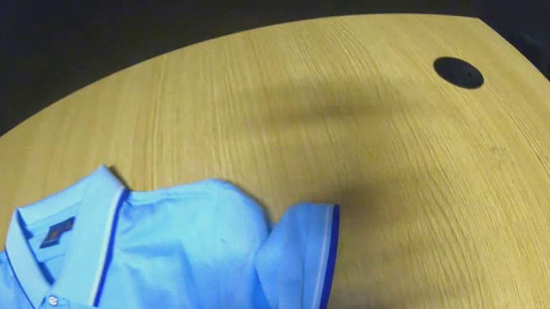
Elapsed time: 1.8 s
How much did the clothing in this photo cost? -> The photo can't show what it cost.
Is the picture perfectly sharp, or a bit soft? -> A bit soft and blurry
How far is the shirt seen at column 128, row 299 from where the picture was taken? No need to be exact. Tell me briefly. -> Somewhere near 0.17 m.
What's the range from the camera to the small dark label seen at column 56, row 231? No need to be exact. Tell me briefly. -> About 0.21 m.
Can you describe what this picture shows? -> A light blue polo shirt with dark blue and white trim lies on a wooden table that has a round black fitting near its far edge.
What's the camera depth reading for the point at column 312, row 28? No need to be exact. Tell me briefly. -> It's 0.33 m away.
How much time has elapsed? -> 1.8 seconds
